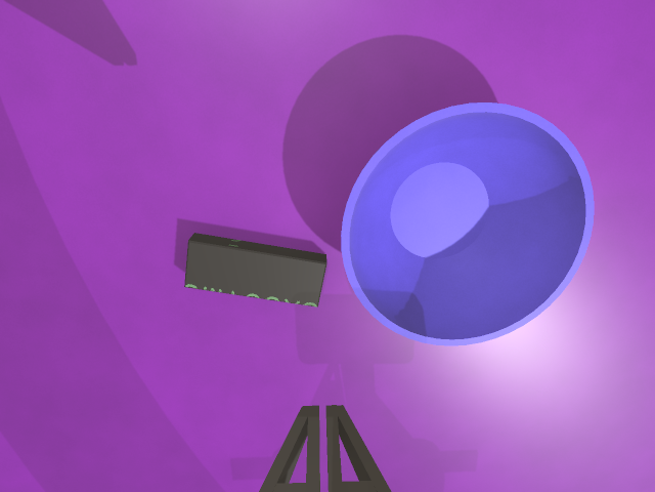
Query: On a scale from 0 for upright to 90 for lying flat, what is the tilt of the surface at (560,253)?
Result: 20°
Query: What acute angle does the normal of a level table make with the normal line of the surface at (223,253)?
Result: 1°
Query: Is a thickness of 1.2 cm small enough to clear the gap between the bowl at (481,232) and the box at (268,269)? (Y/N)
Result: Y
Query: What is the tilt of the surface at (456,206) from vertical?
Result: 90°
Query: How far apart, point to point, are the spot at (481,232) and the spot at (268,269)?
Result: 12.2 cm
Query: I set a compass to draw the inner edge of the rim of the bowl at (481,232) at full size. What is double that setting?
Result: 10.9 cm
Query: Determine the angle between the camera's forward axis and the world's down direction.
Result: 20°
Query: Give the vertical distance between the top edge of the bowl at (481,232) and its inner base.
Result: 4.3 cm
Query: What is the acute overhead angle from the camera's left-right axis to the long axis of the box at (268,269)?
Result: 11°
